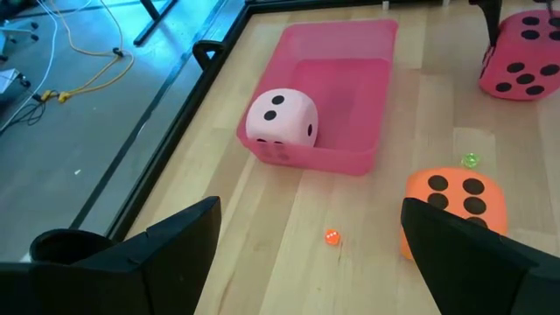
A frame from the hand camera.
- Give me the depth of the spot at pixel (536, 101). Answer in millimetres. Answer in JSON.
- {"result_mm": 364}
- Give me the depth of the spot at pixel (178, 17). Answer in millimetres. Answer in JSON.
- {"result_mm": 2481}
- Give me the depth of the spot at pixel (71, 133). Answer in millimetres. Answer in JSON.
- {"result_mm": 2005}
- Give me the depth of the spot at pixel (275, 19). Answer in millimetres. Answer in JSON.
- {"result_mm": 627}
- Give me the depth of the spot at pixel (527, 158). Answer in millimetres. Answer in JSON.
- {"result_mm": 328}
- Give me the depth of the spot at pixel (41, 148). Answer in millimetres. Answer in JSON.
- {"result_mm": 2000}
